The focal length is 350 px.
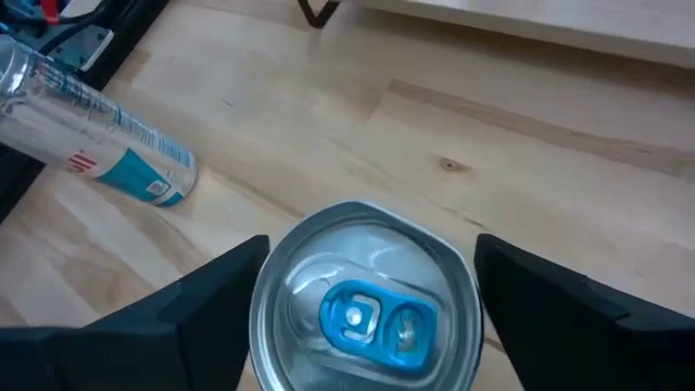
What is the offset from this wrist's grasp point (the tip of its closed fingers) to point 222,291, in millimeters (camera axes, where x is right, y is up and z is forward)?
(-35, -1, -39)

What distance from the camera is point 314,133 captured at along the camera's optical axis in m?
0.266

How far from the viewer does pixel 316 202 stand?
0.800ft

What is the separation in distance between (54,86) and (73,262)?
0.587 feet

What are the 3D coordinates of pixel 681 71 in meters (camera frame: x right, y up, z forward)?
(0.190, 0.069, 0.197)

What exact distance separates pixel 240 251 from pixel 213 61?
0.977ft

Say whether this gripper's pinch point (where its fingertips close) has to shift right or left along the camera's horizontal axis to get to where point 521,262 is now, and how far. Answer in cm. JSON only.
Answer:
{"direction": "right", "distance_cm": 3.3}

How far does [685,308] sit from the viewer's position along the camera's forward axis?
0.530 ft

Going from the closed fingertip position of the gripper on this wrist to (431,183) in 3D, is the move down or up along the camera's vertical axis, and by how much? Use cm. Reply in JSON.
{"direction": "up", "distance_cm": 2.5}

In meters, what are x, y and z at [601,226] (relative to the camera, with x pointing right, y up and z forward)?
(0.135, -0.017, 0.184)

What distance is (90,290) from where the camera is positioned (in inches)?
11.07

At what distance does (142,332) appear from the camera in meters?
0.045

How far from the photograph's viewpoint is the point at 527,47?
233 mm

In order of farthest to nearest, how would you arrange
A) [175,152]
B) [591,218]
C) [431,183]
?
[175,152]
[431,183]
[591,218]

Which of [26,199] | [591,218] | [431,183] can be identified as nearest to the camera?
[591,218]

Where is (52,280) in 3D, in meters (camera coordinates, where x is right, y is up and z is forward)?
(-0.250, -0.075, 0.299)

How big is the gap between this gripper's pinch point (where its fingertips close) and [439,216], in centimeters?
11.5

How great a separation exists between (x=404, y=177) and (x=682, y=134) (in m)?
0.149

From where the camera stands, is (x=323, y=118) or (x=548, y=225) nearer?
(x=548, y=225)

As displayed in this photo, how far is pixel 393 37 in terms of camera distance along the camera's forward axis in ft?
0.895

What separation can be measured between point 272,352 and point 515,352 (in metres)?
0.060

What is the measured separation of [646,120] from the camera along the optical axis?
19.4 centimetres

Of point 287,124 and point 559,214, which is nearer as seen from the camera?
point 559,214

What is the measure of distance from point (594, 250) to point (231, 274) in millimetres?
186

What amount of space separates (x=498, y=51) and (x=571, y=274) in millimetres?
202

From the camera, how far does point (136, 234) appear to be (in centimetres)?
28.7

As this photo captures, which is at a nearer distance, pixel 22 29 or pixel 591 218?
pixel 591 218
